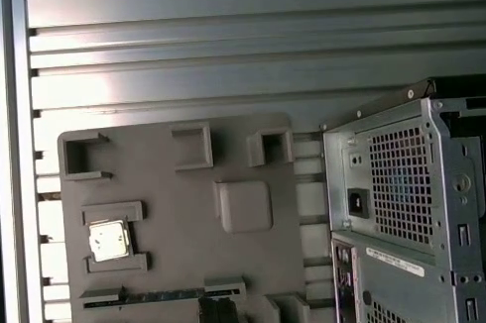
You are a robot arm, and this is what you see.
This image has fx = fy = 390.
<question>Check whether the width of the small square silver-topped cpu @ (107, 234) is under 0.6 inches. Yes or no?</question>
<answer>no</answer>
